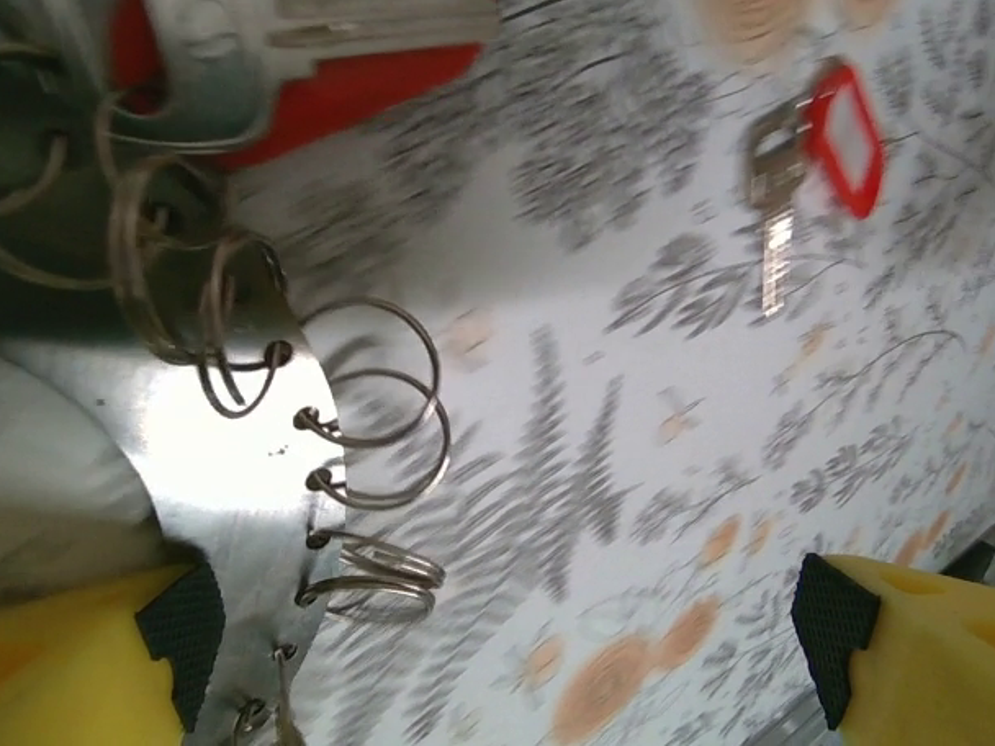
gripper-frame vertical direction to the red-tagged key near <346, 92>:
Up.
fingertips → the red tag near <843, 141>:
13.4 cm.
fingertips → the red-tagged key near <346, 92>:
7.1 cm.
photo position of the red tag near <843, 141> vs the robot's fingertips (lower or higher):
Higher.
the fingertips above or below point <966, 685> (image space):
Above.
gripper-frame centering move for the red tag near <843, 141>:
Right by 8.3 cm; up by 5.1 cm.
